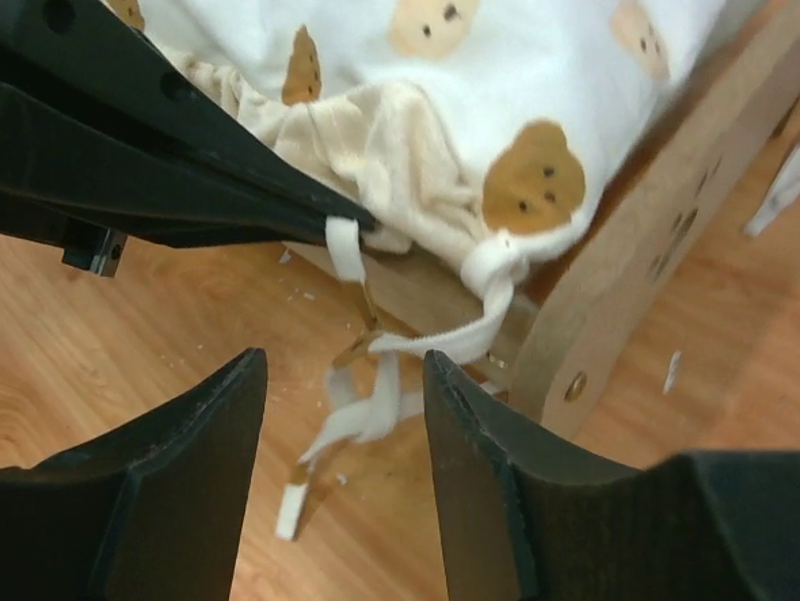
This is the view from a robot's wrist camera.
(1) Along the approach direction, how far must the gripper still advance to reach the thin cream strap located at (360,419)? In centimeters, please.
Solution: 2.3
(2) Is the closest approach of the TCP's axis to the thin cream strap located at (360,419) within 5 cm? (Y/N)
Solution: N
